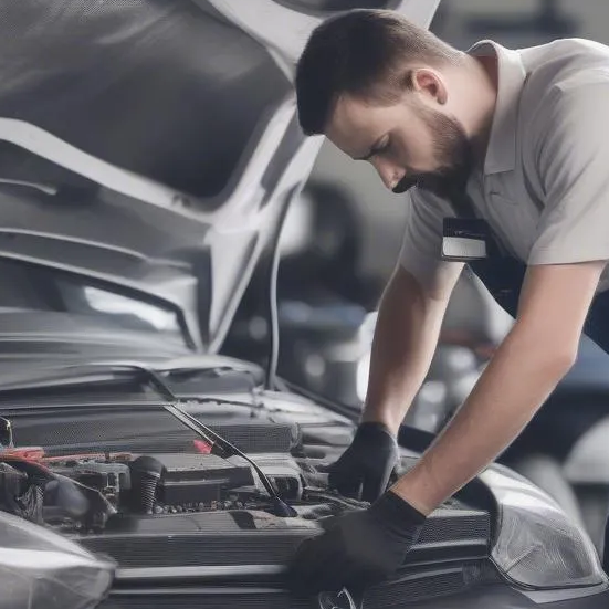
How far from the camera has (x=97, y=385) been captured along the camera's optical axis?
2916 mm

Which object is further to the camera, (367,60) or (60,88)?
(60,88)

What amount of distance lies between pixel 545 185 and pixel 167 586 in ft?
2.56

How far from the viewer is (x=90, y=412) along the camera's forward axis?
2.80 metres

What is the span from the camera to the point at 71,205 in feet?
10.3

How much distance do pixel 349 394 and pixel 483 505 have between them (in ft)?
9.45

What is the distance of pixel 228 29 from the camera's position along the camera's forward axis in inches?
114

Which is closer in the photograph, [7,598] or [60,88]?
[7,598]

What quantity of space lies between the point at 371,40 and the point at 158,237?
3.14ft

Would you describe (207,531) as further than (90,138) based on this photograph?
No

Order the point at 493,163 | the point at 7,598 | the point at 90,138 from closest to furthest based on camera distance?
the point at 7,598
the point at 493,163
the point at 90,138

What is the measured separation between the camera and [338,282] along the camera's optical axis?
7082mm

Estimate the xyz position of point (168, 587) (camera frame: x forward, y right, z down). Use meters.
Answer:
(2.15, -0.18, 0.37)

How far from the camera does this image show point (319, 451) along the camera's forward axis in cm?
295

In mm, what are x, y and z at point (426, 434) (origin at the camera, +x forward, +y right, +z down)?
(3090, 226, 243)

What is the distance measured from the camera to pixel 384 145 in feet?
7.96

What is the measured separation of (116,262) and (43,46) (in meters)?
0.54

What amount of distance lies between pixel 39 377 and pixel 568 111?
1.03 metres

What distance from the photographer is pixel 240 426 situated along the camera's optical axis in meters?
2.82

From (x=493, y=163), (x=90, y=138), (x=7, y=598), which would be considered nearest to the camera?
(x=7, y=598)

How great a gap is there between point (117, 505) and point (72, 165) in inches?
33.4

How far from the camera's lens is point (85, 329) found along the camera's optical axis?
10.2ft

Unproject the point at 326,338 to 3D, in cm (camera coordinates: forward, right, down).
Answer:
(564, 7, 12)
